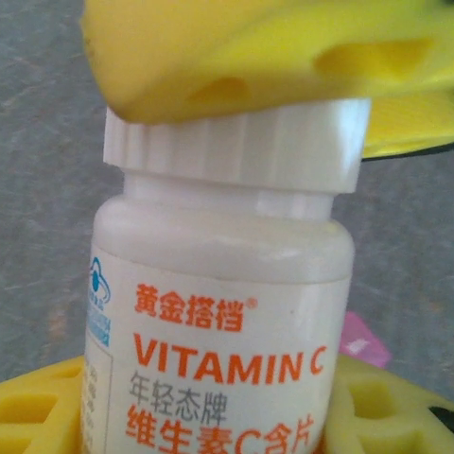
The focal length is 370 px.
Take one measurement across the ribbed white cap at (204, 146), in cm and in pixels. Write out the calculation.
Actual size ≈ 4.0 cm
Opposite edges: (105, 146), (362, 146)
Apparent size = 362 - 105 = 257 px
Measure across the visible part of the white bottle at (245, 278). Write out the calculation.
Actual size ≈ 4.1 cm
Opposite edges: (91, 268), (348, 285)
Apparent size = √((348 - 91)² + (285 - 268)²) = 258 px
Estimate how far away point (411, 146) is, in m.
0.079
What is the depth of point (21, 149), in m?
0.310
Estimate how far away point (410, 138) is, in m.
0.077
